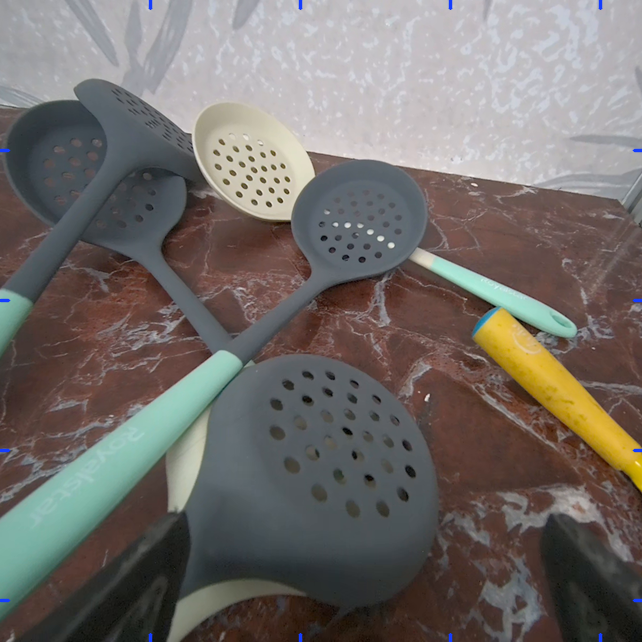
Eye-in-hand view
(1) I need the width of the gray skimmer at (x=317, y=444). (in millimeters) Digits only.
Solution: 93
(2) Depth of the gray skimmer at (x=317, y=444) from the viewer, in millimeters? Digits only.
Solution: 135
